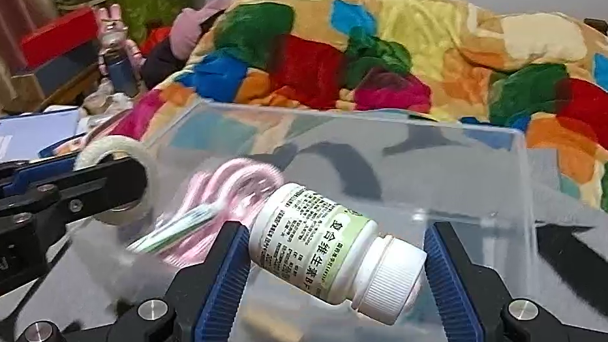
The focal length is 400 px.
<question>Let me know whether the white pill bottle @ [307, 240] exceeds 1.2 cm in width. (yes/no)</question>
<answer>yes</answer>
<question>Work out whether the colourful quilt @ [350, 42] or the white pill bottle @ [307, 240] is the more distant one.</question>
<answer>the colourful quilt</answer>
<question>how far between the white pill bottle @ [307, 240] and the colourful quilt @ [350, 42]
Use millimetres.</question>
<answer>approx. 668 mm</answer>
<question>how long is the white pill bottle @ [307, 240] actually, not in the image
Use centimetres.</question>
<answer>approx. 5.1 cm</answer>
